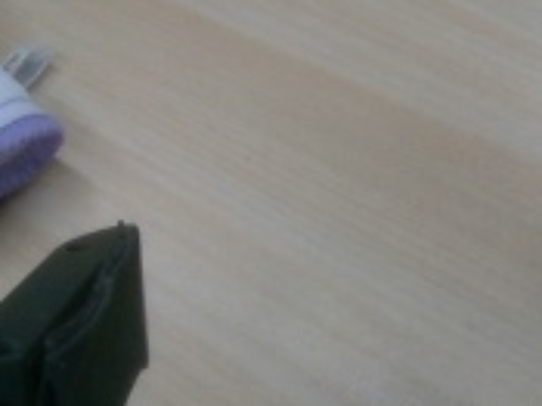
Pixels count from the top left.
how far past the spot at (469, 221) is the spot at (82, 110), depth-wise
The gap is 1.3 inches.
